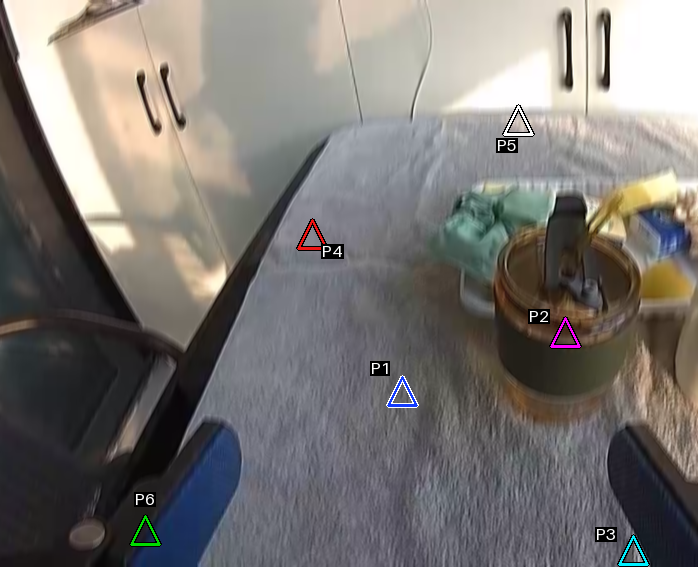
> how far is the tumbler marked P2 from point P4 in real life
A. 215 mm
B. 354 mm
B
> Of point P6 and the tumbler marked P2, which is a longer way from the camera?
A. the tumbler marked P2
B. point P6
A
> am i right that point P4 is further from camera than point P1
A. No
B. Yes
B
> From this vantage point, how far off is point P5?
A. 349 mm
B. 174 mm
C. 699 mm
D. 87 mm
C
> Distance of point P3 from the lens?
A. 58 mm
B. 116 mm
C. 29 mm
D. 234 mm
D
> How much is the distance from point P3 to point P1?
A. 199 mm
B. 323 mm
A
